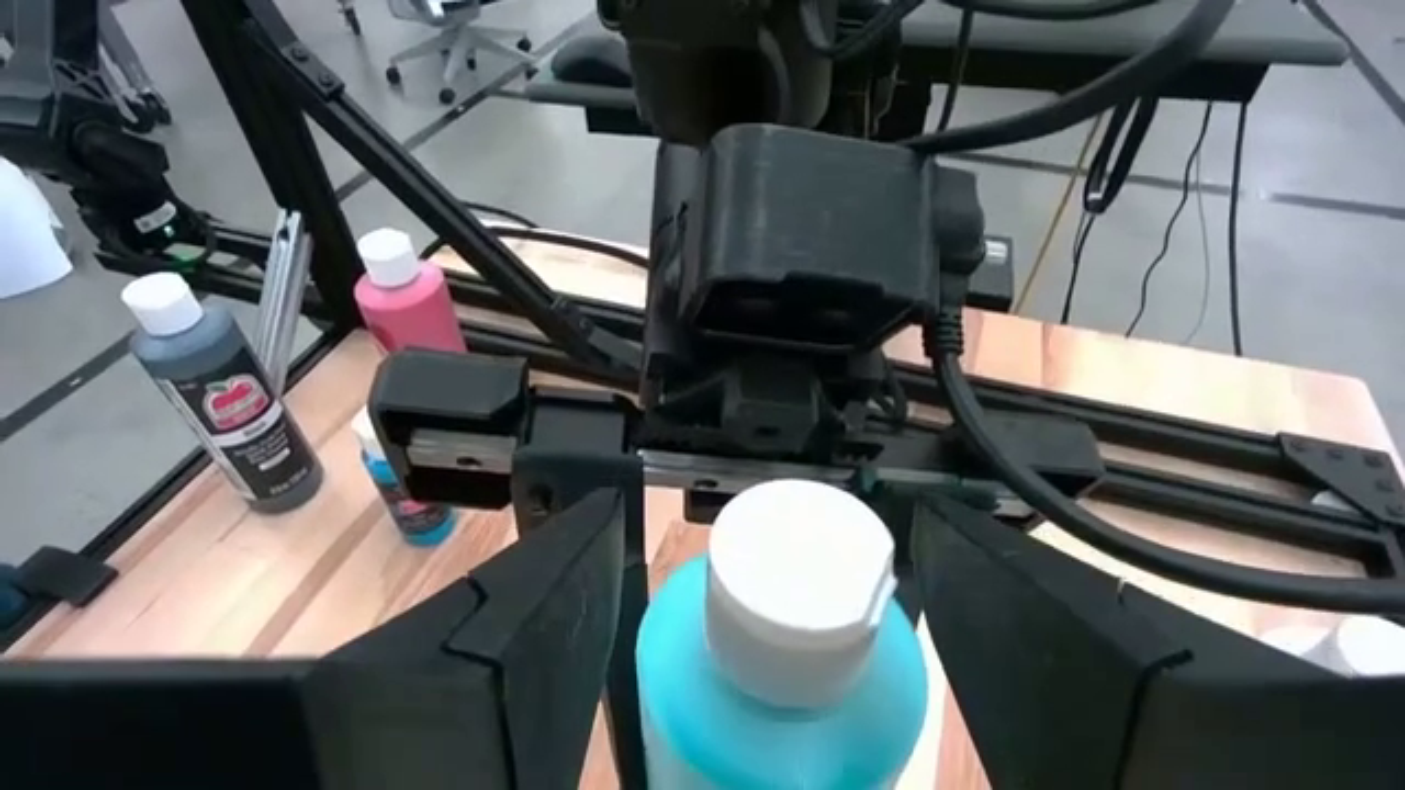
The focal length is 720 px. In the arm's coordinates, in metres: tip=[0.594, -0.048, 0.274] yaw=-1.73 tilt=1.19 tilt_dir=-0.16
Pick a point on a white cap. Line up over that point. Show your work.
White cap: pixel (802, 582)
Going straight down, the gripper lands at: (773, 520)
Offset right in the picture ≈ 0.003 m
Offset up in the picture ≈ -0.012 m
Picture right, in the arm's axes = (cos(yaw), sin(yaw)) = (cos(-1.73), sin(-1.73)) = (-0.159, -0.987)
Picture up, in the arm's axes = (-sin(yaw), cos(yaw)) = (0.987, -0.159)
Move = offset right × picture right + offset up × picture up = 0.003 × (-0.159, -0.987) + (-0.012) × (0.987, -0.159) = (-0.012, -0.001) m
New position = tip + move = (0.594, -0.048) + (-0.012, -0.001) = (0.582, -0.049) m
Length of the move = √((-0.012)² + (-0.001)²) = 0.012 m
Lined up before the move (within 0.02 m)? 0.012 < 0.02, so yes
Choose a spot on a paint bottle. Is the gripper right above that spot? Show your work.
Paint bottle: pixel (192, 352)
Going straight down, the gripper lands at: (773, 520)
Offset right in the picture ≈ -0.279 m
Offset up in the picture ≈ 0.224 m
Picture right, in the arm's axes = (cos(yaw), sin(yaw)) = (cos(-1.73), sin(-1.73)) = (-0.159, -0.987)
Picture up, in the arm's axes = (-sin(yaw), cos(yaw)) = (0.987, -0.159)
Move = offset right × picture right + offset up × picture up = -0.279 × (-0.159, -0.987) + 0.224 × (0.987, -0.159) = (0.265, 0.240) m
New position = tip + move = (0.594, -0.048) + (0.265, 0.240) = (0.859, 0.192) m
Length of the move = √(0.265² + 0.240²) = 0.358 m
Lined up (within 0.02 m)? 0.358 ≥ 0.02, so no
